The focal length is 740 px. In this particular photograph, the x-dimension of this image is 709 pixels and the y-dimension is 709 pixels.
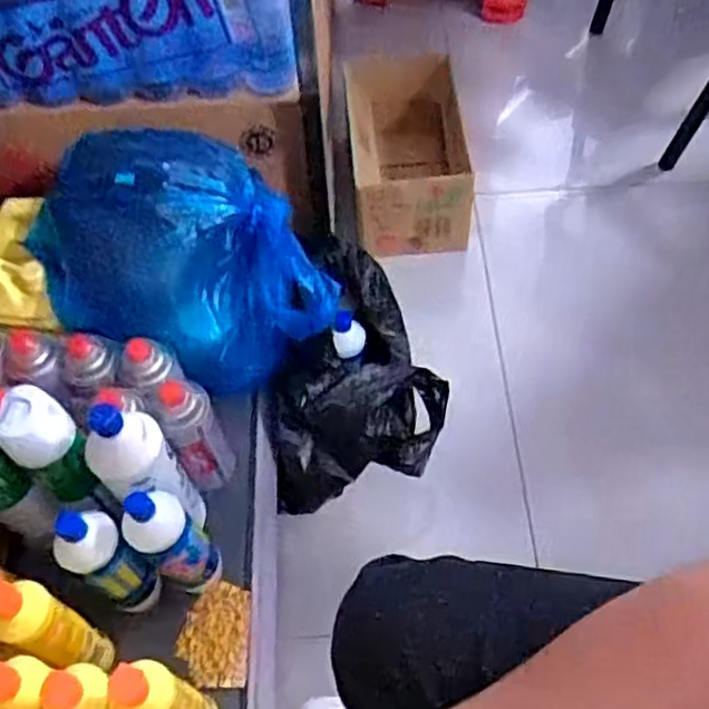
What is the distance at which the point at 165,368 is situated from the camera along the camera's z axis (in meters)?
0.823

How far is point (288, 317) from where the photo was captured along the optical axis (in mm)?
782

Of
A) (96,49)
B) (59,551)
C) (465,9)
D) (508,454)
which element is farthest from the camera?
(465,9)

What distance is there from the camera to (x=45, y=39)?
35.03 inches

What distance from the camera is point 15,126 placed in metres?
0.977

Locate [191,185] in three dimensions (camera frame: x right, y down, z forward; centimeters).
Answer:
(-17.3, -17.9, 79.6)

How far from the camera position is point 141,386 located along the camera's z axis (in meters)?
0.815

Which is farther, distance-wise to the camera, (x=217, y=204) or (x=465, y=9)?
(x=465, y=9)

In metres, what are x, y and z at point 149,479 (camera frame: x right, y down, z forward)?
(-0.200, 0.123, 0.728)

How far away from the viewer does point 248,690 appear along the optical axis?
791mm

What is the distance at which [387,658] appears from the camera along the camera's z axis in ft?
1.664

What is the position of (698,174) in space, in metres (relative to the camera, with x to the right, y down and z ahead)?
(0.661, -0.345, 1.425)

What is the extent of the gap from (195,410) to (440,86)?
868mm

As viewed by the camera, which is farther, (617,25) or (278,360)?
(617,25)

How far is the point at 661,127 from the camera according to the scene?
1.480 meters

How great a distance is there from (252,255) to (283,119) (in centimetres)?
25.1

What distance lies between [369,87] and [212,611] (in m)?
0.959

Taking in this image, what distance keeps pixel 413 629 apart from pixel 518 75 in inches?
81.03

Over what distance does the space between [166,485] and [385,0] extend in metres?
1.355

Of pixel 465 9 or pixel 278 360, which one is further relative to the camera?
pixel 465 9

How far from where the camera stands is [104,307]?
82.4 cm

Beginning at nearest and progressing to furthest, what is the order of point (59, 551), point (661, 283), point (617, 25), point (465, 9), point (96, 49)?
point (59, 551), point (96, 49), point (661, 283), point (465, 9), point (617, 25)

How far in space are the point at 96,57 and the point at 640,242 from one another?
1.031 metres
